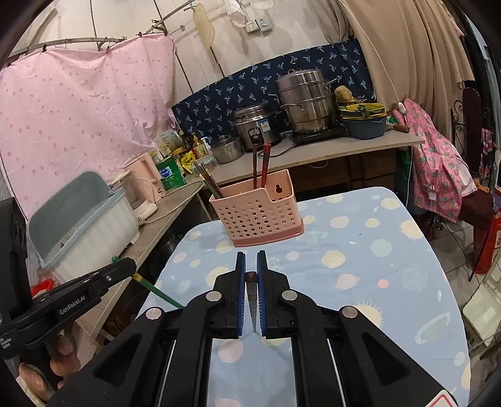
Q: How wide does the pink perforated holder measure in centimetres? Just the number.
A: 18
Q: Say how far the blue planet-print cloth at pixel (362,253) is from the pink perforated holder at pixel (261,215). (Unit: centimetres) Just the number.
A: 23
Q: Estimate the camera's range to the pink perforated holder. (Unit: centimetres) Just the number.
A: 43
